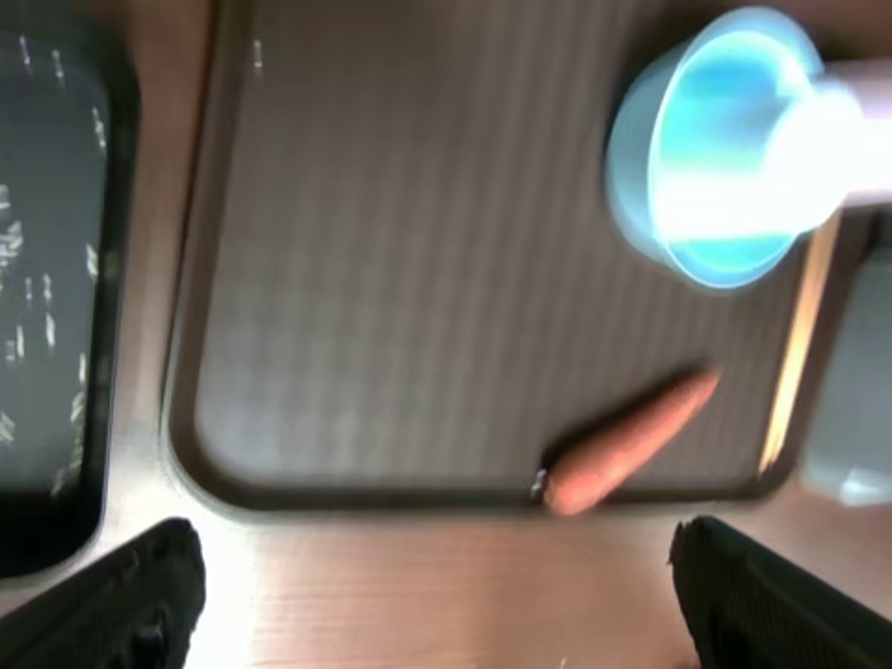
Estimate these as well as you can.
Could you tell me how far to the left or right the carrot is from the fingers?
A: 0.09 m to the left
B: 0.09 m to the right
B: 0.09 m to the right
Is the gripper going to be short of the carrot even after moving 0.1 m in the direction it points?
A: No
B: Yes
B: Yes
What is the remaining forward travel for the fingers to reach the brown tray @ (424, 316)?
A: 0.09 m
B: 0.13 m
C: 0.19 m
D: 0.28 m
C: 0.19 m
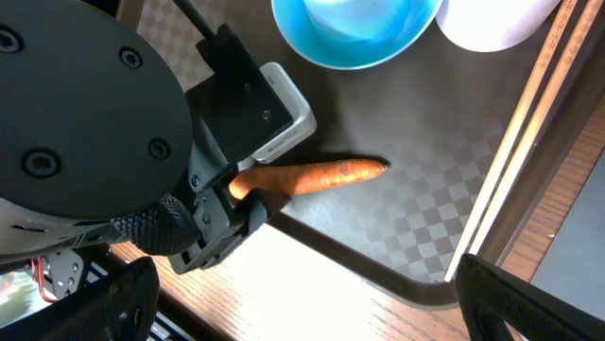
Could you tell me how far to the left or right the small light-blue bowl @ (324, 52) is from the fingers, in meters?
0.02 m to the right
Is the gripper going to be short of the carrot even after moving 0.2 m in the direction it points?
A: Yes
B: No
B: No
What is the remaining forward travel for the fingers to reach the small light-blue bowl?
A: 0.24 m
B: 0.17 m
B: 0.17 m
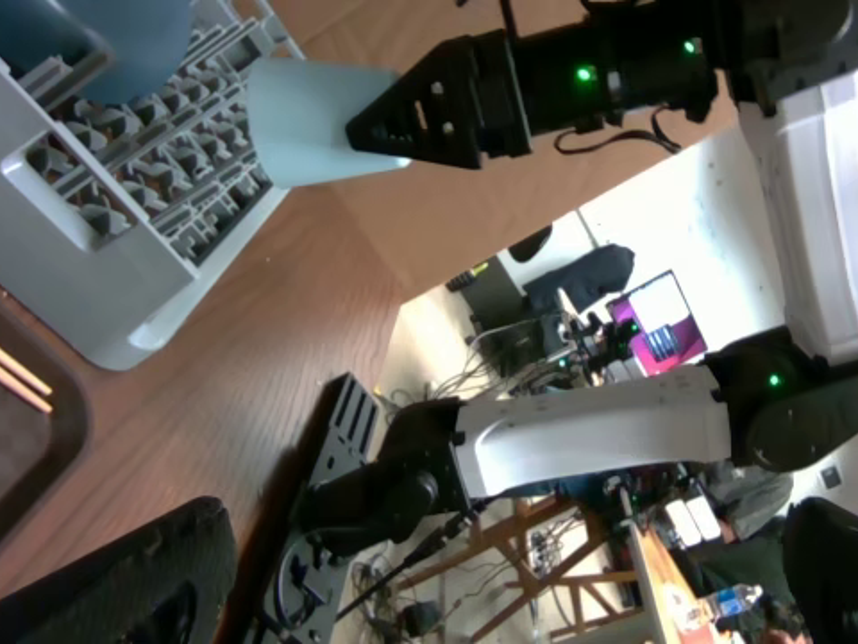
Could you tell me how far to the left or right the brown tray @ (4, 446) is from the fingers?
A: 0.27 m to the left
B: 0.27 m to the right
A: 0.27 m to the left
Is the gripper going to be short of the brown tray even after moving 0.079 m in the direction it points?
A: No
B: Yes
B: Yes
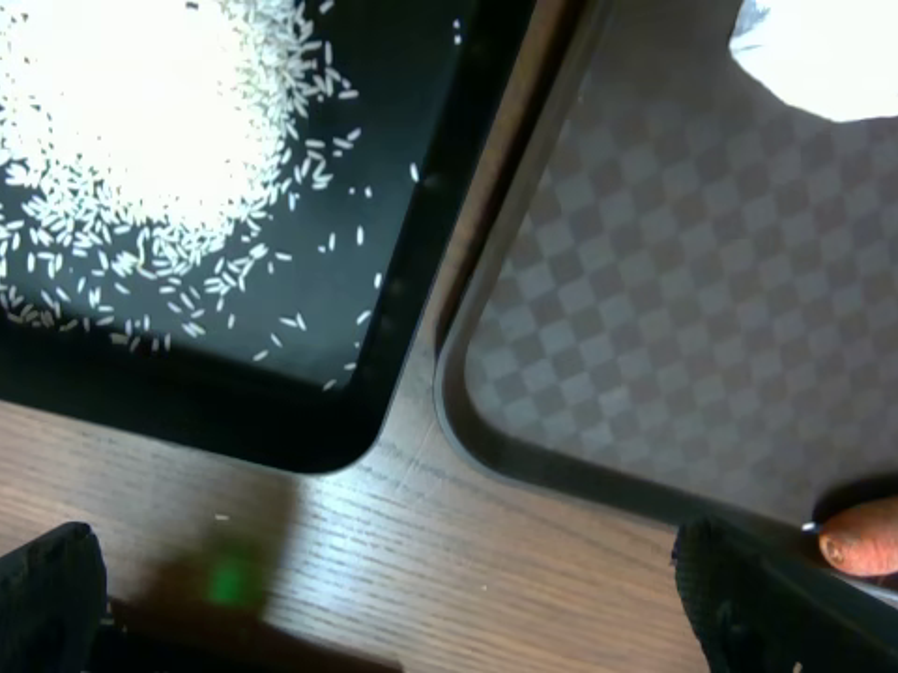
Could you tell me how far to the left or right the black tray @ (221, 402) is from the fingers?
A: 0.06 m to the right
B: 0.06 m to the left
B: 0.06 m to the left
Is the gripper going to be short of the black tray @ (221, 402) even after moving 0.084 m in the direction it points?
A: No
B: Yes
B: Yes
